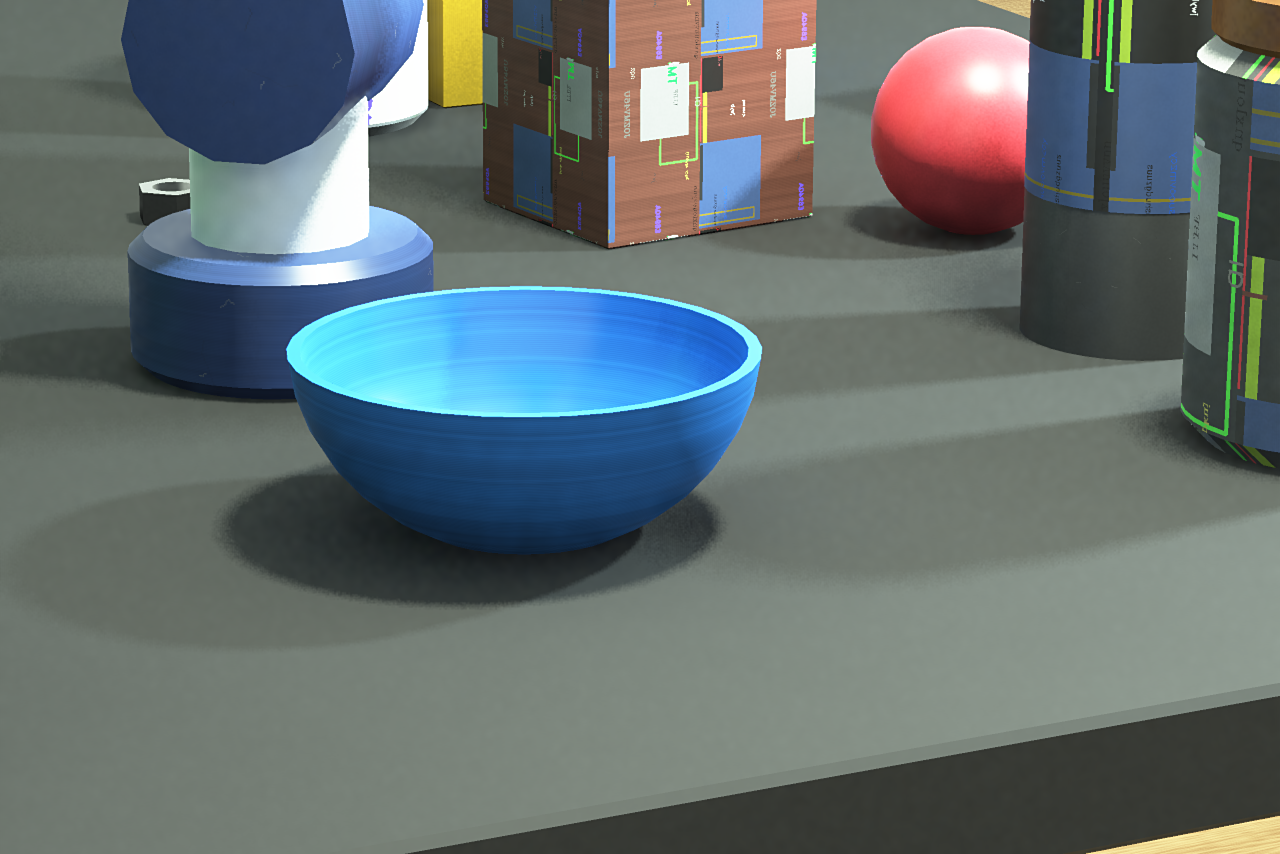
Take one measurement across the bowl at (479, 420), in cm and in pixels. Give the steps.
Actual size ≈ 9.8 cm
Edge pixels: (305, 420), (742, 420)
Size in pixels = 742 - 305 = 437 px
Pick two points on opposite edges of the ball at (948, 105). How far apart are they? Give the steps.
Actual size ≈ 5.8 cm
Edge pixels: (945, 229), (951, 29)
Size in pixels = sqrt((951 - 945)^2 + (229 - 29)^2) = 200 px
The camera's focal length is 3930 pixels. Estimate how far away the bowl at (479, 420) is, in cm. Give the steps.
Depth = focal length * actual size / size in pixels = 3930 * 9.8 / 437 = 88.1 cm
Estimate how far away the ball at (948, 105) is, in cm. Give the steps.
Depth = focal length * actual size / size in pixels = 3930 * 5.8 / 200 = 114.0 cm
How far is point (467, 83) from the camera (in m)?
1.333
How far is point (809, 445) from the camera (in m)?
0.969
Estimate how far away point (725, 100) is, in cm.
116.0
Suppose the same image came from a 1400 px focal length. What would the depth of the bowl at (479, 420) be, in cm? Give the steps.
Depth = focal length * actual size / size in pixels = 1400 * 9.8 / 437 = 31.4 cm
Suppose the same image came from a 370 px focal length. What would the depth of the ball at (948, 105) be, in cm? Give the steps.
Depth = focal length * actual size / size in pixels = 370 * 5.8 / 200 = 10.7 cm
